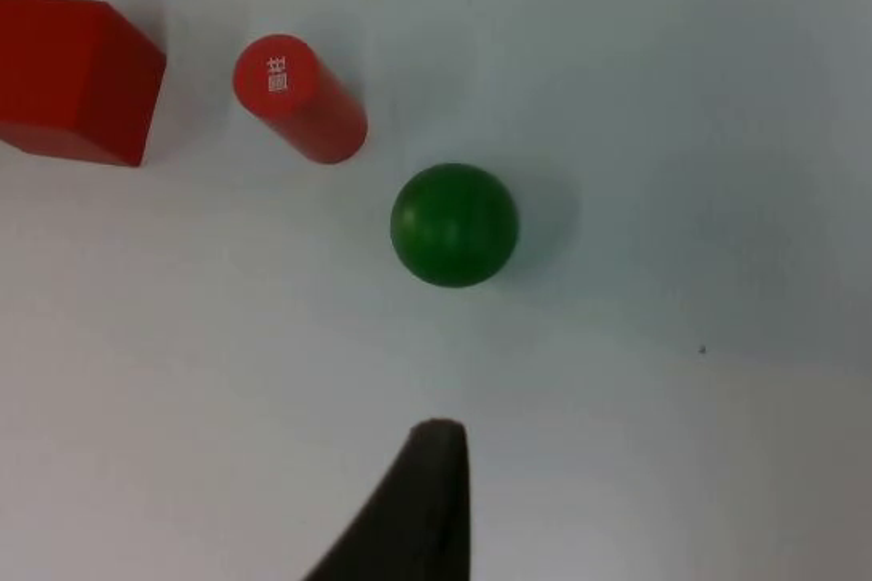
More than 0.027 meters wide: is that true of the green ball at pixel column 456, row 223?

yep

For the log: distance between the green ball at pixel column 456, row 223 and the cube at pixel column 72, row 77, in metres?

0.142 meters

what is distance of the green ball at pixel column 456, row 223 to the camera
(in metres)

0.321 meters

